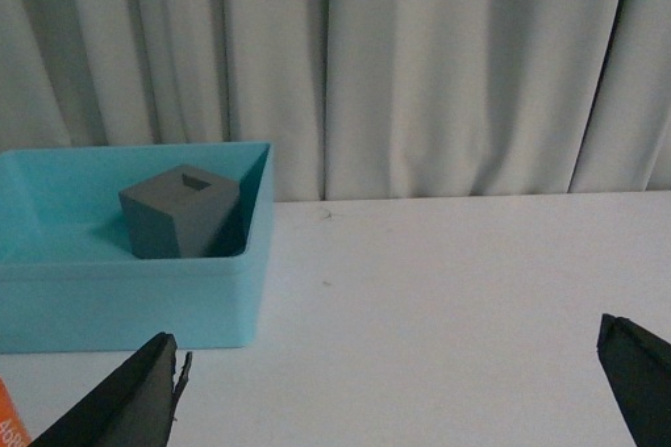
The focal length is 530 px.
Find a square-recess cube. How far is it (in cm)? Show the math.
Pixel: (182, 212)
Edge pixels: (124, 213), (240, 208)
Apparent span = sqrt((240 - 124)^2 + (213 - 208)^2) = 116 px
Physical span: about 12.0 cm
Distance = focal length * physical span / apparent span = 530 * 12.0 / 116 = 54.8 cm
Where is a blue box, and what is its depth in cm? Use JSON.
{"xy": [17, 229], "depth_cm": 61.4}
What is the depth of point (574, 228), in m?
0.62
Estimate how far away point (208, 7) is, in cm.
56.2
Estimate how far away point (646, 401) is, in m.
0.09
